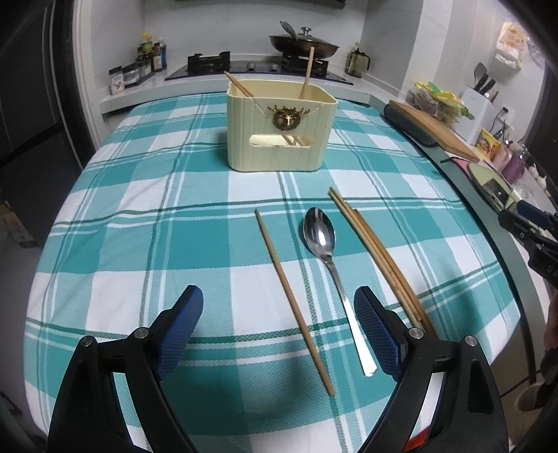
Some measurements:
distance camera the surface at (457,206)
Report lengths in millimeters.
363 millimeters
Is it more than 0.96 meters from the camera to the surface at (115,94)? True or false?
false
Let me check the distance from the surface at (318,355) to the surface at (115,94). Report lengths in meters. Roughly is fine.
0.95 meters
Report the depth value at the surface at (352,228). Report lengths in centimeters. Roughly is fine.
28 centimeters
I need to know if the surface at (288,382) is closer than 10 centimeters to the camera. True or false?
false
